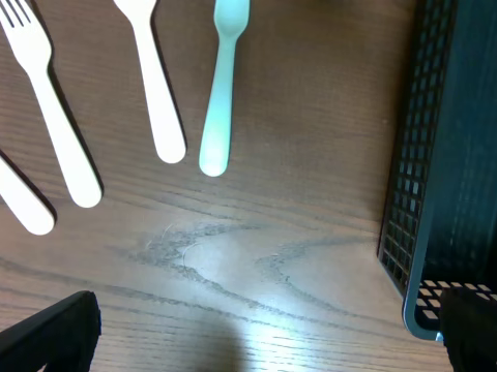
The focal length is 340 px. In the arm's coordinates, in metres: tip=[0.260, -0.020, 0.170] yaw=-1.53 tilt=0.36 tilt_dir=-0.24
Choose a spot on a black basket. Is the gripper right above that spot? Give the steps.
Black basket: pixel (495, 228)
Going straight down, the gripper lands at: (256, 203)
Offset right in the picture ≈ 0.209 m
Offset up in the picture ≈ -0.023 m
Picture right, in the arm's axes = (cos(yaw), sin(yaw)) = (cos(-1.53), sin(-1.53)) = (0.041, -0.999)
Picture up, in the arm's axes = (-sin(yaw), cos(yaw)) = (0.999, 0.041)
Move = offset right * picture right + offset up * picture up = 0.209 * (0.041, -0.999) + (-0.023) * (0.999, 0.041) = (-0.014, -0.210) m
Target = tip + move = (0.260, -0.020) + (-0.014, -0.210) = (0.246, -0.230) m
Distance to move = sqrt((-0.014)^2 + (-0.210)^2) = 0.210 m
Lined up (within 0.02 m)? 0.210 >= 0.02, so no
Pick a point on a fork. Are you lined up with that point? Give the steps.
Fork: pixel (21, 25)
Going straight down, the gripper lands at: (256, 203)
Offset right in the picture ≈ -0.170 m
Offset up in the picture ≈ 0.132 m
Picture right, in the arm's axes = (cos(yaw), sin(yaw)) = (cos(-1.53), sin(-1.53)) = (0.041, -0.999)
Picture up, in the arm's axes = (-sin(yaw), cos(yaw)) = (0.999, 0.041)
Move = offset right * picture right + offset up * picture up = -0.170 * (0.041, -0.999) + 0.132 * (0.999, 0.041) = (0.125, 0.175) m
Target = tip + move = (0.260, -0.020) + (0.125, 0.175) = (0.385, 0.155) m
Distance to move = sqrt(0.125^2 + 0.175^2) = 0.215 m
Lined up (within 0.02 m)? 0.215 >= 0.02, so no
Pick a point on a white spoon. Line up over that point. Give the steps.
White spoon: pixel (34, 216)
Going straight down, the gripper lands at: (256, 203)
Offset right in the picture ≈ -0.173 m
Offset up in the picture ≈ -0.009 m
Picture right, in the arm's axes = (cos(yaw), sin(yaw)) = (cos(-1.53), sin(-1.53)) = (0.041, -0.999)
Picture up, in the arm's axes = (-sin(yaw), cos(yaw)) = (0.999, 0.041)
Move = offset right * picture right + offset up * picture up = -0.173 * (0.041, -0.999) + (-0.009) * (0.999, 0.041) = (-0.016, 0.172) m
Target = tip + move = (0.260, -0.020) + (-0.016, 0.172) = (0.244, 0.152) m
Distance to move = sqrt((-0.016)^2 + 0.172^2) = 0.173 m
Lined up before moving (within 0.02 m)? 0.173 >= 0.02, so no
